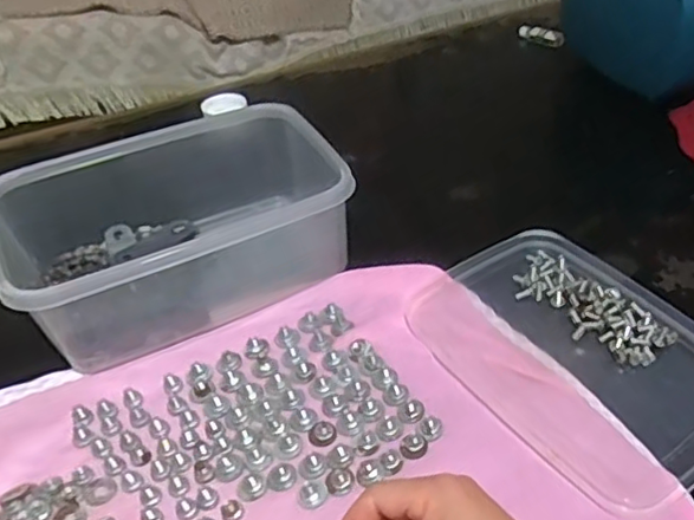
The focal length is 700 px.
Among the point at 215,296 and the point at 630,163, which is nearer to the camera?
the point at 215,296

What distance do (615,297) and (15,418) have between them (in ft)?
1.40

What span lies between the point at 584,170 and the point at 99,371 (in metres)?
0.52

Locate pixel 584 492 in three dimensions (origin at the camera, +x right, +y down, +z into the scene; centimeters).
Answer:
(14.7, 14.4, 41.3)

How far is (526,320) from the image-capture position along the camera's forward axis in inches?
20.29

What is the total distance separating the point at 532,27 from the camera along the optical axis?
867 millimetres

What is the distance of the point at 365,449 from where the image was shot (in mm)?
455

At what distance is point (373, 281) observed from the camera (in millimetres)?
557

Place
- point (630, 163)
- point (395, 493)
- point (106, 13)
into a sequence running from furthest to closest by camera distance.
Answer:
1. point (106, 13)
2. point (630, 163)
3. point (395, 493)

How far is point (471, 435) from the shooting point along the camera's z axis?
45.5cm

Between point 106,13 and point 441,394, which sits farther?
point 106,13

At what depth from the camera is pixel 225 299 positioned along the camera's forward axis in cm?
56.5

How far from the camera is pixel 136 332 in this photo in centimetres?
54.5

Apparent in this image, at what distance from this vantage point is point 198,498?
446 millimetres

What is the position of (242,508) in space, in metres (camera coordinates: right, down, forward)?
(-0.060, 0.150, 0.438)

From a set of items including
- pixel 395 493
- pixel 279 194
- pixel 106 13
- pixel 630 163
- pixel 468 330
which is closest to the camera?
pixel 395 493

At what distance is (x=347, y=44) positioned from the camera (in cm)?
132.6

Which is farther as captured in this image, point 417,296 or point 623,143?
point 623,143

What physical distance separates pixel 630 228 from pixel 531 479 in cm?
39.6

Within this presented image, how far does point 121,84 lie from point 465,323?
865 millimetres

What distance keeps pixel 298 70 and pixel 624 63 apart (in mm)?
376

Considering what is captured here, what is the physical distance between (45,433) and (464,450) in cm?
27.1

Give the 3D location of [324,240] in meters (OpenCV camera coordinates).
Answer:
(-0.015, -0.015, 0.583)
